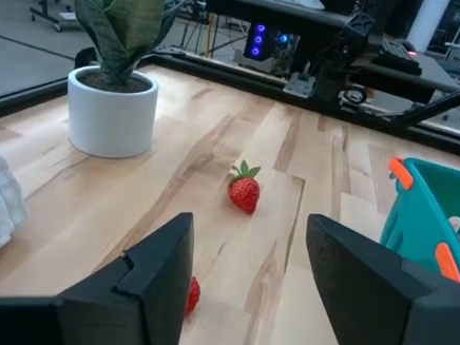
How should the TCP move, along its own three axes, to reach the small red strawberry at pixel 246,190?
right by 1.6 cm / down by 9.8 cm / forward by 25.0 cm
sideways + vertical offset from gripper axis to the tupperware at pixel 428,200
right by 13.9 cm / down by 5.1 cm
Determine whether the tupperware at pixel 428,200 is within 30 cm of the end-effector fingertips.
yep
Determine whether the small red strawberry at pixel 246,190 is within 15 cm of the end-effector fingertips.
nope
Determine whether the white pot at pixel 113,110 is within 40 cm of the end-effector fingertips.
yep
